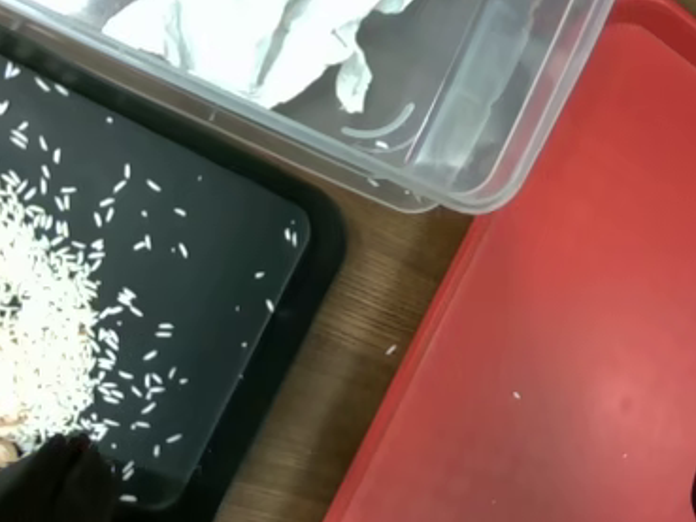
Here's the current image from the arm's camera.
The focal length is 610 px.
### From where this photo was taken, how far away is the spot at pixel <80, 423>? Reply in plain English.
The camera sees the spot at pixel <80, 423> at a depth of 28.9 cm.

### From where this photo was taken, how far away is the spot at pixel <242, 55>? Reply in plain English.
The camera sees the spot at pixel <242, 55> at a depth of 24.9 cm.

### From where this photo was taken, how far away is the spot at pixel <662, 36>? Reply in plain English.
The camera sees the spot at pixel <662, 36> at a depth of 31.9 cm.

